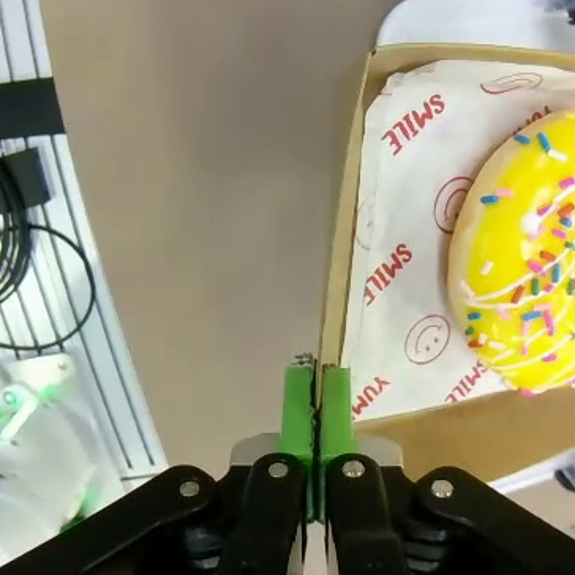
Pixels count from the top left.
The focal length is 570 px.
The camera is 434 mm above the tabletop.
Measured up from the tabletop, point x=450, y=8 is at 26 mm.
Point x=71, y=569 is 372 mm above the tabletop.
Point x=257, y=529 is 364 mm above the tabletop.
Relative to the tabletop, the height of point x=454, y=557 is 365 mm.
